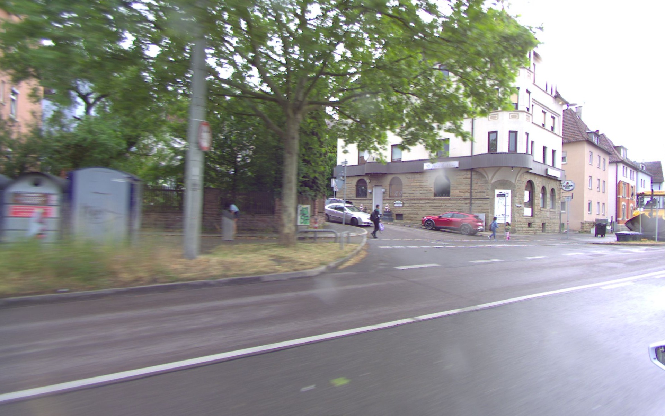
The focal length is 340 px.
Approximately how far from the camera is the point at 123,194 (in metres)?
7.15

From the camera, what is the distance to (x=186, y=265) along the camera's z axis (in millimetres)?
6469

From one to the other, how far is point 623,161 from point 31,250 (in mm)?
66780

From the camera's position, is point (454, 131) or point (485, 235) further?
point (485, 235)

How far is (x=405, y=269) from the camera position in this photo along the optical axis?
8.35 meters

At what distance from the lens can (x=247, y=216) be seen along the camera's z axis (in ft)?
52.4

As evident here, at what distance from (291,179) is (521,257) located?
8.21 m

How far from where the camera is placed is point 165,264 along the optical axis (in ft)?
20.5

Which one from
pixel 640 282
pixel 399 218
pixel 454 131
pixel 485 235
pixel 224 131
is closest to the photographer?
pixel 640 282

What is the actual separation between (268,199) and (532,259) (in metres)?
11.2

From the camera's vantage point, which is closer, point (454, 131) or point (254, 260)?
point (254, 260)

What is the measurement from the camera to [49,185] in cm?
676

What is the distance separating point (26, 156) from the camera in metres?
12.5

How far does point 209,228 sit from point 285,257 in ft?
27.9

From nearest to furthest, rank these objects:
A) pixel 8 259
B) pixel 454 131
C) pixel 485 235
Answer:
pixel 8 259 → pixel 454 131 → pixel 485 235

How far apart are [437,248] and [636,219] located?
23759mm

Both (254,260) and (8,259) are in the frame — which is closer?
(8,259)

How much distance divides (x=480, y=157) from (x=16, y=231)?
27.1 metres

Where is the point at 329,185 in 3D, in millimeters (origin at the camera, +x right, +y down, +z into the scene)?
(-573, -2694, 38300)

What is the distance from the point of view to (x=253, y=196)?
640 inches

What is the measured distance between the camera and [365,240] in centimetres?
1431

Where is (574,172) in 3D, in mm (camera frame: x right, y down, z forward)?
(27555, -4228, 39222)

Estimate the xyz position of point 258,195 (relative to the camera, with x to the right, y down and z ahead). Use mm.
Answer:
(-3717, -719, 16477)
